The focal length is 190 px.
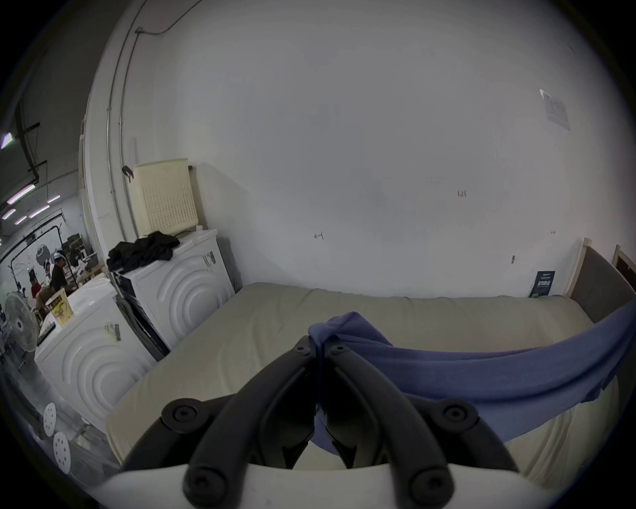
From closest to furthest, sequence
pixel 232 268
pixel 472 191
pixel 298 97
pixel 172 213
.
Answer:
pixel 472 191 < pixel 298 97 < pixel 172 213 < pixel 232 268

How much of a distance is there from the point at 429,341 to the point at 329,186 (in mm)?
735

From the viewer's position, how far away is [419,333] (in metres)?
0.592

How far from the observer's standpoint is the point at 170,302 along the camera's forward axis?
71.8cm

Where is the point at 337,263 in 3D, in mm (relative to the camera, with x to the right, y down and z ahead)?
(97, 42, 939)

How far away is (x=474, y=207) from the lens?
59.6 cm

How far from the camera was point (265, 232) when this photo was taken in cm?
102.3

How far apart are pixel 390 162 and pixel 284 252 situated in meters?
0.699

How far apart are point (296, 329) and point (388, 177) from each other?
70.9 cm

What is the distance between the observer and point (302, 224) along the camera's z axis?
921 mm

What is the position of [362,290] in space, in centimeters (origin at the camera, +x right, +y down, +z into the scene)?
(23.1, 18.3, 94.9)

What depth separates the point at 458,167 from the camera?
0.565 metres

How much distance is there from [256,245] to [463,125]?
1.202m

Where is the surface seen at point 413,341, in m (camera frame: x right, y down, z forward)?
(0.334, 0.304, 0.565)

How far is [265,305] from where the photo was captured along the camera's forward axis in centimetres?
87.2

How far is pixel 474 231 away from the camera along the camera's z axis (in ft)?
2.076

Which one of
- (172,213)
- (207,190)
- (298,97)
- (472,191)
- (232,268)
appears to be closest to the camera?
(472,191)

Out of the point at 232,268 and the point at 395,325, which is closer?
the point at 395,325

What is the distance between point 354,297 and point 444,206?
56.7cm

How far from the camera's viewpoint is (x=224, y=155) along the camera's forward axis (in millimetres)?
912

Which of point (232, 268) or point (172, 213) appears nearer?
point (172, 213)

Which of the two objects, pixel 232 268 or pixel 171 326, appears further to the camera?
pixel 232 268

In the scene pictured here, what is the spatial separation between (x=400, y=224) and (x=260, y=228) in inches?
28.55
